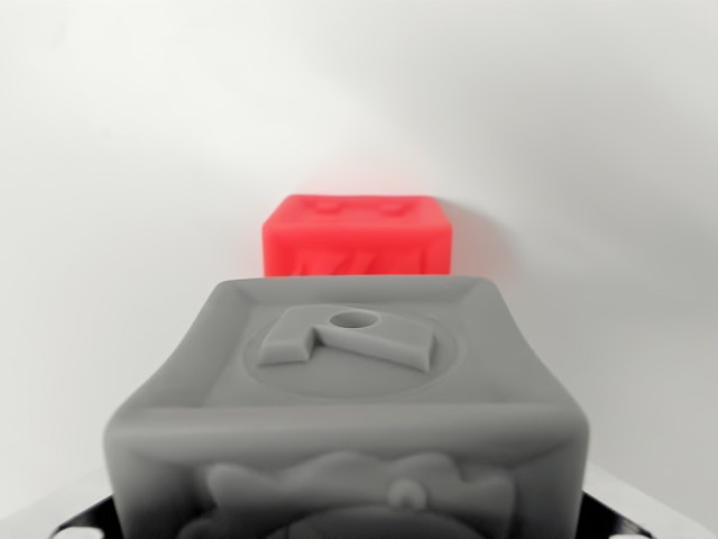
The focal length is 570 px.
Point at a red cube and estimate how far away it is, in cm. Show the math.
Pixel: (315, 235)
Edge pixels: (263, 235), (451, 235)
Size in pixels = 451 - 263 = 188 px
Real size ≈ 5.4 cm
Distance from the camera = focal length · real size / size in pixels = 570 · 5.4 / 188 = 16.4 cm
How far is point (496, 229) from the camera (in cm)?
21.4
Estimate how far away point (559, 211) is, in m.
0.212
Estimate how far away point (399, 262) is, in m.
0.166
